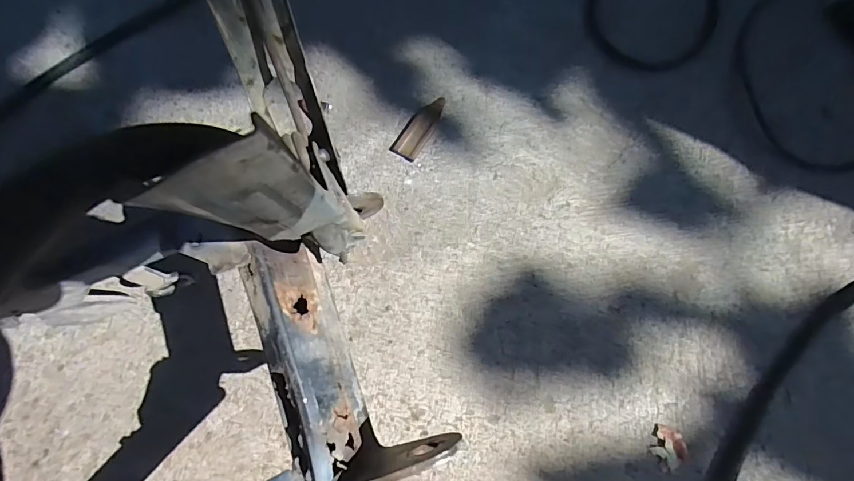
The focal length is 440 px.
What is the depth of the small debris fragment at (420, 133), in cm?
40.2
